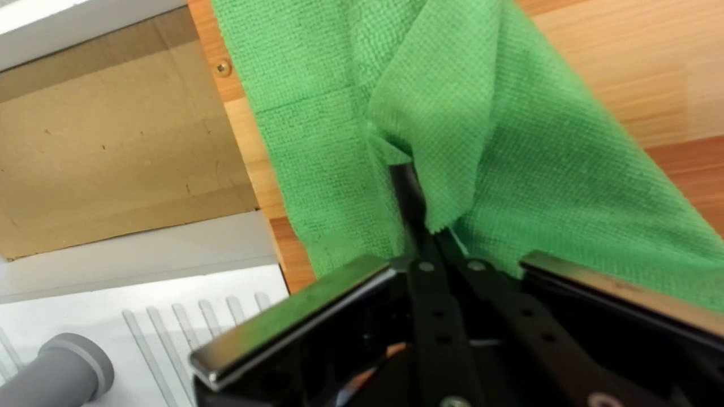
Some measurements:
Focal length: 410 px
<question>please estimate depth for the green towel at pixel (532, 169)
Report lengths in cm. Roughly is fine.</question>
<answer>15</answer>
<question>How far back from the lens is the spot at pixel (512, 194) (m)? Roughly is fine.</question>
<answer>0.16</answer>
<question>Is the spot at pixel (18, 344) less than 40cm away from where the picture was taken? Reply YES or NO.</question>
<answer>YES.</answer>
